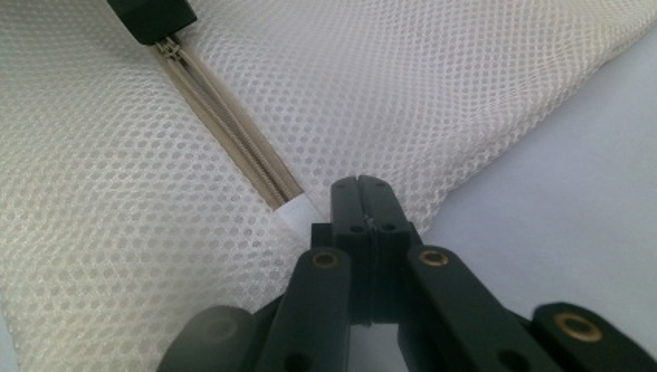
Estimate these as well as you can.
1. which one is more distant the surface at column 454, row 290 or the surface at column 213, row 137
surface at column 213, row 137
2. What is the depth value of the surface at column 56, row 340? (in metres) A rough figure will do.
0.07
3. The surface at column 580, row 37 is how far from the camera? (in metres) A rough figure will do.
0.15
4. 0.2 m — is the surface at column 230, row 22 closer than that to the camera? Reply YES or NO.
YES
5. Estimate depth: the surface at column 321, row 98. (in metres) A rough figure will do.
0.12
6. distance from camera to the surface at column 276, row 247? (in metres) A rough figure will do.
0.09
